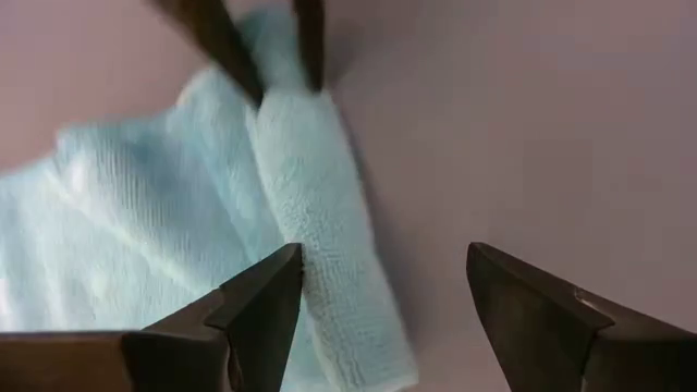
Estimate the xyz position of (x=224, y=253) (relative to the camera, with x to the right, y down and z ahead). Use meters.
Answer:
(-0.054, 0.023, 0.152)

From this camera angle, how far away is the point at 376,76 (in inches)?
6.36

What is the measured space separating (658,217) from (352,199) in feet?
0.360

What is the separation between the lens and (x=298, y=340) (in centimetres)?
13.5

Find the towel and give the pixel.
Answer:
[316, 207]

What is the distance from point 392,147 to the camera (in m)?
0.154

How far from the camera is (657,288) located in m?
0.120

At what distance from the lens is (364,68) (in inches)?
6.45

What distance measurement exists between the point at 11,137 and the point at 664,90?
1.103 ft

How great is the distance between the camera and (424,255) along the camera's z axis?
0.471ft

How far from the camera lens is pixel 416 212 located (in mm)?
147

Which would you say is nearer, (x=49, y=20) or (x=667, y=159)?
(x=667, y=159)

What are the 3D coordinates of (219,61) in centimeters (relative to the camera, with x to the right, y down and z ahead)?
(-5.0, -5.3, 13.4)

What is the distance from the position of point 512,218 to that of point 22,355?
13.9cm

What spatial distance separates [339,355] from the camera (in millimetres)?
125

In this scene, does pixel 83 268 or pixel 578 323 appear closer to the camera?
pixel 578 323

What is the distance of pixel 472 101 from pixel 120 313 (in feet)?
0.599

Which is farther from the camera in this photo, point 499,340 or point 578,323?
point 499,340
